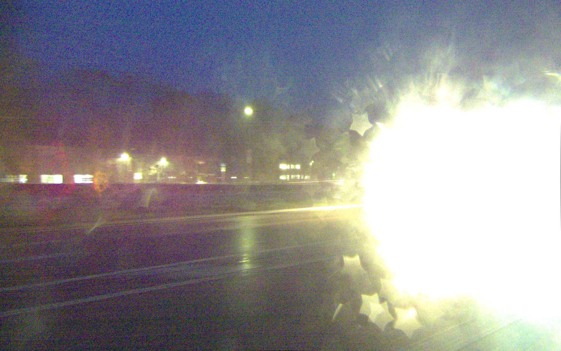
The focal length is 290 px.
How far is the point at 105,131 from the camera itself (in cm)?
3867

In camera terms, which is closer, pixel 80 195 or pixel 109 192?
pixel 80 195

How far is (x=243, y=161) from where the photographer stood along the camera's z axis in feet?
165

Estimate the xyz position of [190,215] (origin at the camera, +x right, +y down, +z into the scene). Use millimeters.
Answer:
(-3345, 1318, 10475)

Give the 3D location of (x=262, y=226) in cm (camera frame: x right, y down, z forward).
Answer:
(-59, 136, 834)

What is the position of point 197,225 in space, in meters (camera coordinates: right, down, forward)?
(-2.58, 1.38, 8.71)

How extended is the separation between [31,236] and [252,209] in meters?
6.98

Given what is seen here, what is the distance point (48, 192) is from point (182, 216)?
630 centimetres

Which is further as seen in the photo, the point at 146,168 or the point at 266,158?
the point at 266,158

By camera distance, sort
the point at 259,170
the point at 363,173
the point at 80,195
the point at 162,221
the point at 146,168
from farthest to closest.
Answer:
the point at 363,173, the point at 259,170, the point at 146,168, the point at 80,195, the point at 162,221

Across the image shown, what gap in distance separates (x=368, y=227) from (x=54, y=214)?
955 cm

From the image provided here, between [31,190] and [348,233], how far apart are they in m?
12.6

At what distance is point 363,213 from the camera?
38.4ft

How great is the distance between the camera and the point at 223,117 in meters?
56.3

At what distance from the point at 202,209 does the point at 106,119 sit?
3445cm

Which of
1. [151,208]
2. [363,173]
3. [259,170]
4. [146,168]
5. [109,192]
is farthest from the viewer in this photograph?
[363,173]

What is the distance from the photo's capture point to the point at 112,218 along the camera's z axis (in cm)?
899

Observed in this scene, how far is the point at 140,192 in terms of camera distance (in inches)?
516

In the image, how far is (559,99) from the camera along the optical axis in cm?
1676

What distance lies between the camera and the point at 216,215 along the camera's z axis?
10.9m

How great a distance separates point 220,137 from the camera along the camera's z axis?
56.1 metres

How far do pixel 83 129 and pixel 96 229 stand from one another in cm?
3599

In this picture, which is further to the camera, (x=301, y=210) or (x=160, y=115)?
(x=160, y=115)
